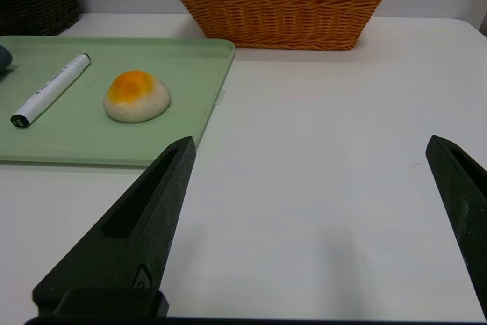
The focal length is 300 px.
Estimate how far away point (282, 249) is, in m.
0.201
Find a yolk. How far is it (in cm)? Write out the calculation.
Location: (132, 84)
Edges: (110, 86), (153, 86)
Size in pixels = 153 - 110 = 43 px
Real size ~ 4.1 cm
Distance from the camera = focal length * real size / size in pixels = 300 * 4.1 / 43 = 28.6 cm
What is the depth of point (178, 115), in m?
0.316
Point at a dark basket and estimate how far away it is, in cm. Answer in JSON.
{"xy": [22, 10], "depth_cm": 43.1}
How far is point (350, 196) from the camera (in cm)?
23.5
